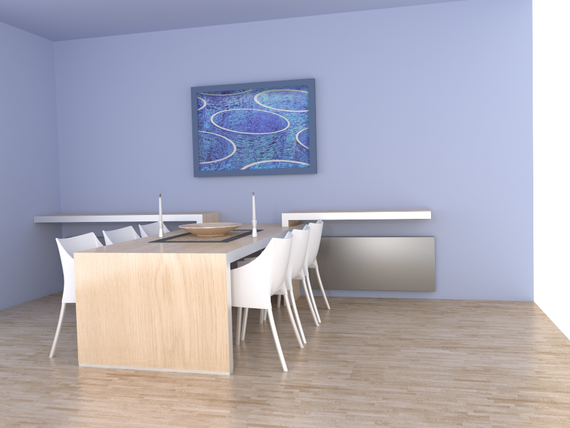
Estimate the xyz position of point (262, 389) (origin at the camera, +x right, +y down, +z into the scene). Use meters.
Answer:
(-0.12, 0.95, 3.10)

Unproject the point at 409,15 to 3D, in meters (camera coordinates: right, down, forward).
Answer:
(1.14, -1.81, 5.23)

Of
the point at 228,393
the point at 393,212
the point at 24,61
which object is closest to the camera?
the point at 228,393

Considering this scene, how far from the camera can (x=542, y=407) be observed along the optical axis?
2.79 meters

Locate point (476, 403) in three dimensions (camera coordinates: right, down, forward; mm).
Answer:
(950, 939, 2859)

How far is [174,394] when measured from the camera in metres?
3.05

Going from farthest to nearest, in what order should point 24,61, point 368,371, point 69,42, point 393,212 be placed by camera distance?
point 69,42 → point 24,61 → point 393,212 → point 368,371

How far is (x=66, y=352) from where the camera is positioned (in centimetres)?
387

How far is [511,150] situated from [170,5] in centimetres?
328

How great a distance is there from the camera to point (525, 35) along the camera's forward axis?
5.02m

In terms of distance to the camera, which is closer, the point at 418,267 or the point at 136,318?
the point at 136,318

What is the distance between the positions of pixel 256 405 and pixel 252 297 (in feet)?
2.38

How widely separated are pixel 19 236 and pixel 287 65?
3105mm

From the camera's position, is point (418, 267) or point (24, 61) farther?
point (24, 61)

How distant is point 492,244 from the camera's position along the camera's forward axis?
17.0ft

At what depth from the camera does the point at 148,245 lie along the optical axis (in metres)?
3.84

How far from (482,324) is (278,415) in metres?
2.23

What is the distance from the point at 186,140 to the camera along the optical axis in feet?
19.0

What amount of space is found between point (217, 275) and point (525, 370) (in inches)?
73.3

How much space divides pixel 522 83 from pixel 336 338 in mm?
2843

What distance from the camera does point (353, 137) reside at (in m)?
5.41

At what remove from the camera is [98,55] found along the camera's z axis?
5975mm

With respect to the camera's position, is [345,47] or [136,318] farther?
[345,47]
